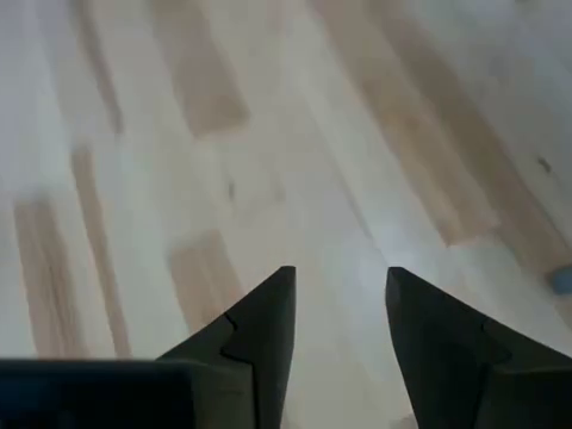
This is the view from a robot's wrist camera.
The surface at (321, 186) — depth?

Around 277 mm.

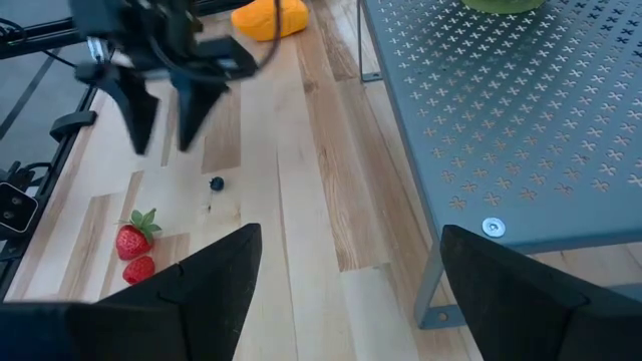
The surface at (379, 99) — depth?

Around 407 mm.

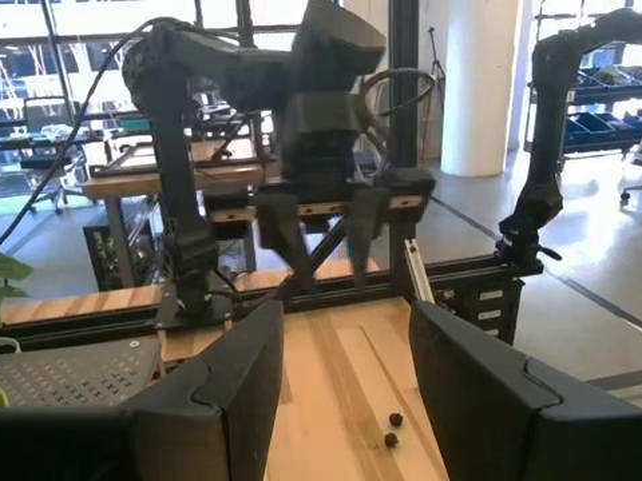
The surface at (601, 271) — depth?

Around 2708 mm.

